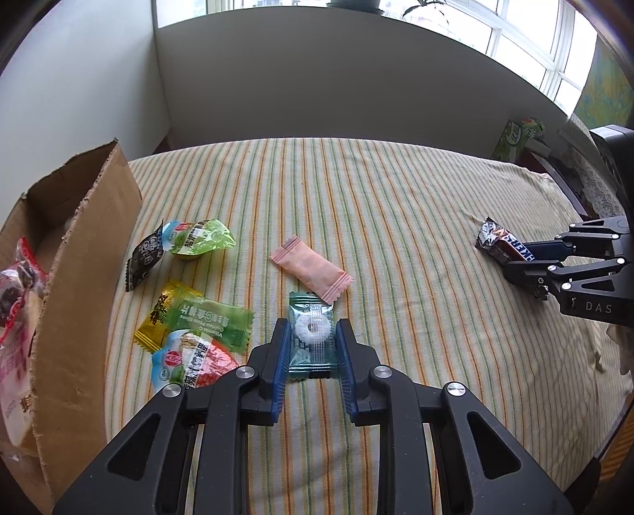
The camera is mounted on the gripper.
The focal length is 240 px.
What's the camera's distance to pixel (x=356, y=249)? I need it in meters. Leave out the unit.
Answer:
0.156
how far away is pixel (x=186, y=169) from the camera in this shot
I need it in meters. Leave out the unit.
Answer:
0.197
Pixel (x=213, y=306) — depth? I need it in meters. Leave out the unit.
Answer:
0.121
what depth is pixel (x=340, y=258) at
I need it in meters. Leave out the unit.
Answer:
0.152
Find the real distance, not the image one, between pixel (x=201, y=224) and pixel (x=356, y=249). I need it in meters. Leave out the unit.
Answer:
0.100
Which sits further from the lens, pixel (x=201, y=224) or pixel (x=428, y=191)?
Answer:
pixel (x=428, y=191)
